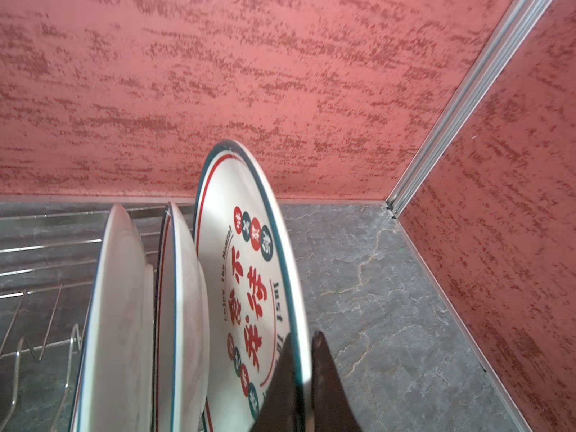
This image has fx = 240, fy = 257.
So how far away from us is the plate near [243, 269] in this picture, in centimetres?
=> Its depth is about 15.6 cm.
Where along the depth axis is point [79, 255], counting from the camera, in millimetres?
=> It's about 341 mm away.
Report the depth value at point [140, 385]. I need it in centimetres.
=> It's roughly 13.7 cm from the lens.
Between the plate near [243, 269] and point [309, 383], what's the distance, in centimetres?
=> approx 9.3 cm
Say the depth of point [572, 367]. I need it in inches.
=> 12.3 in from the camera.
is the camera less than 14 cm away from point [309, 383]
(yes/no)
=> yes
